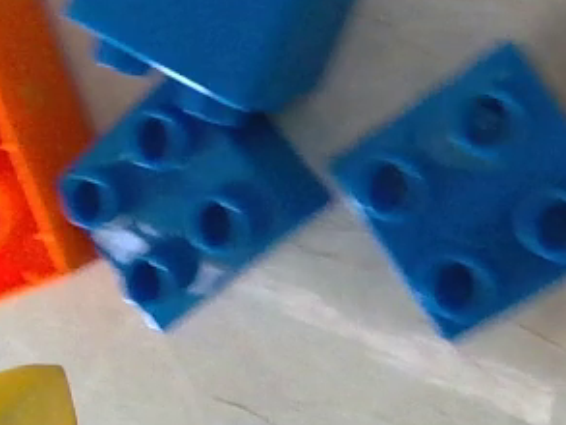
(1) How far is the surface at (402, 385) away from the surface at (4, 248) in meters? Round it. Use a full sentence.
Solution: The distance of the surface at (402, 385) from the surface at (4, 248) is about 0.07 metres.
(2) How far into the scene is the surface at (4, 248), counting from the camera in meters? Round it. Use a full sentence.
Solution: Measured from the camera, the surface at (4, 248) is 0.14 metres away.
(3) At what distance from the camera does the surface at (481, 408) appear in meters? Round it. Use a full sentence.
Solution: The picture puts the surface at (481, 408) at a depth of 0.13 metres.
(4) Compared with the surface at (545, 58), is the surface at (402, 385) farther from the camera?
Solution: Yes.
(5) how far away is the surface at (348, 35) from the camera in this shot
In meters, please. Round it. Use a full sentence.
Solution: In this image, the depth of the surface at (348, 35) is roughly 0.12 metres.
